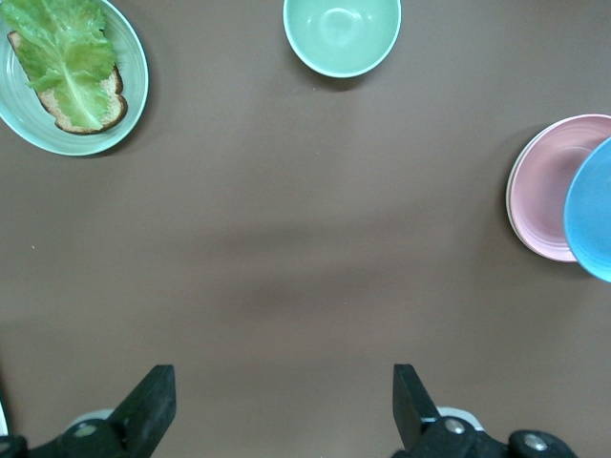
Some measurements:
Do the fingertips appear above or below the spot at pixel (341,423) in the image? above
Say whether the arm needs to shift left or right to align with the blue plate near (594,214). right
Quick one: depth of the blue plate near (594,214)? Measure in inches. about 16.8 inches
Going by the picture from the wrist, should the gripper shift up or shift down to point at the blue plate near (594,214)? up
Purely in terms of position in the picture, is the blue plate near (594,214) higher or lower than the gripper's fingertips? higher
